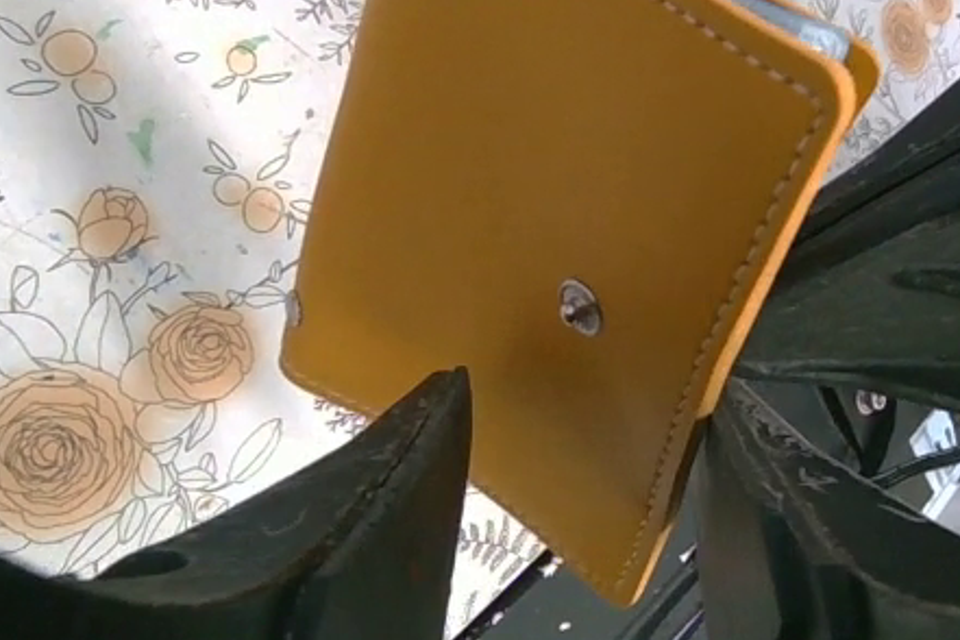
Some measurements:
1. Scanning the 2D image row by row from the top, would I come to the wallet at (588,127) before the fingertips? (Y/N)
Y
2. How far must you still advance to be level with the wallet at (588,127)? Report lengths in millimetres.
18mm
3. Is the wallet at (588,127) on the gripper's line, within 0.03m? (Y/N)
N
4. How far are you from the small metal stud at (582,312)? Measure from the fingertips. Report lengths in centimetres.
1.7cm
